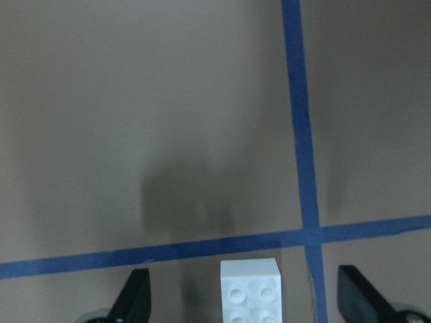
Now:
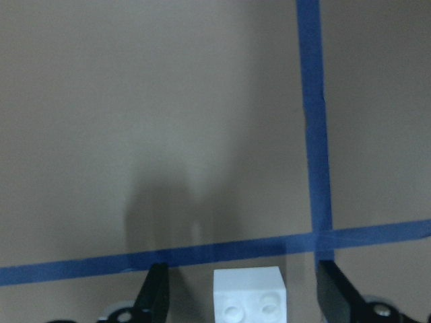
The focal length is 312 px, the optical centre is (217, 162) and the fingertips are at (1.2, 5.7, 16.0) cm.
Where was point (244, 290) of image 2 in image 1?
[246, 277]
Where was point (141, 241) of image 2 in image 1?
[159, 236]
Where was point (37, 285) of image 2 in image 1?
[71, 274]
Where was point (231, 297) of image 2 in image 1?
[235, 282]
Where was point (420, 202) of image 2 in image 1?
[392, 204]
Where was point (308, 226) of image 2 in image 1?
[299, 223]
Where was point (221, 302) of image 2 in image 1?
[227, 286]
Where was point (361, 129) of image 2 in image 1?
[341, 143]
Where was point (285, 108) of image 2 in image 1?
[278, 126]
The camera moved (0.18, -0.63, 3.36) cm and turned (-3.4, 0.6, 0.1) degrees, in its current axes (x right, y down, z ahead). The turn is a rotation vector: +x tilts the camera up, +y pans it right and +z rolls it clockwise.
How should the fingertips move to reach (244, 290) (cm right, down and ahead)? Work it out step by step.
In image 1: (246, 277)
Lens distortion: small
With the camera's turn undone = (246, 277) rotated by (3.4, -0.6, -0.1) degrees = (242, 256)
Shift in y = 256 - 290 = -34 px
Pixels from centre = 256 - 162 = 94 px
Depth = (focal length * move down - pixels from centre * move ahead) / shift = (312 * (-0.63) - 94 * 3.36) / (-34) = (-196.56 - 315.84) / (-34) = -512.4 / (-34) = 15.1 cm
Right of the camera = (x - centre x) * depth / focal length = (244 - 217) * 15.1 / 312 = 1.3 cm
Down from the camera = (y - centre y) * depth / focal length = (290 - 162) * 15.1 / 312 = 6.2 cm
From the fingertips = (right, down, depth) - fingertips = (1.3, 6.2, 15.1) - (1.2, 5.7, 16.0) = (0.1, 0.5, -0.9) cm
Would closing now pinch that exact spot? yes
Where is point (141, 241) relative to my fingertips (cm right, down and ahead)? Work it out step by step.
In image 1: (159, 236)
Lens distortion: small
With the camera's turn undone = (159, 236) rotated by (3.4, -0.6, -0.1) degrees = (156, 217)
Shift in y = 217 - 241 = -24 px
Pixels from centre = 217 - 162 = 55 px
Depth = (focal length * move down - pixels from centre * move ahead) / shift = (312 * (-0.63) - 55 * 3.36) / (-24) = (-196.56 - 184.8) / (-24) = -381.36 / (-24) = 15.9 cm
Right of the camera = (x - centre x) * depth / focal length = (141 - 217) * 15.9 / 312 = -3.9 cm
Down from the camera = (y - centre y) * depth / focal length = (241 - 162) * 15.9 / 312 = 4.0 cm
From the fingertips = (right, down, depth) - fingertips = (-3.9, 4.0, 15.9) - (1.2, 5.7, 16.0) = (-5.1, -1.7, -0.1) cm
Would closing now pinch that exact spot? no
